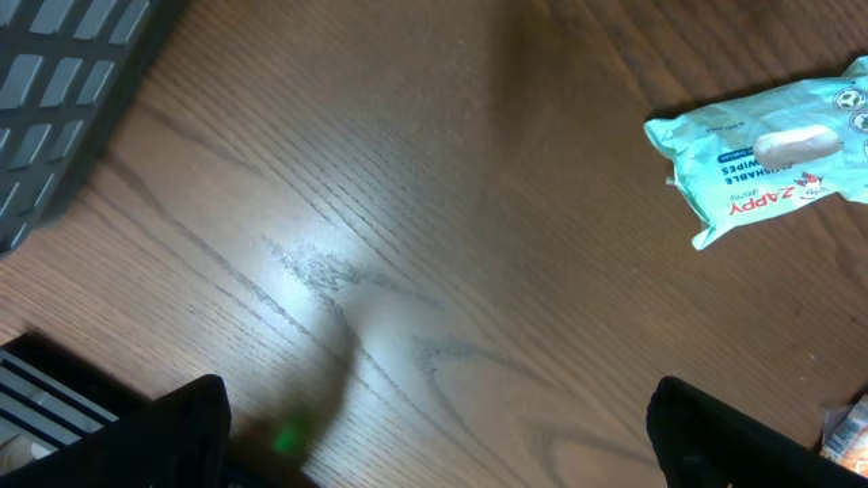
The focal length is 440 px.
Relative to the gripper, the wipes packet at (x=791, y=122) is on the right.
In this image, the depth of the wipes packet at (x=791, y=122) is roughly 24.0 cm.
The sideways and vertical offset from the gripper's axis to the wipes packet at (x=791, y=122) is 19.5 cm to the right and 2.7 cm up.
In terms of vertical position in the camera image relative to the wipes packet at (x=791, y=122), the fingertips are further down.
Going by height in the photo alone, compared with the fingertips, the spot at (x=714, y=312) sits higher.
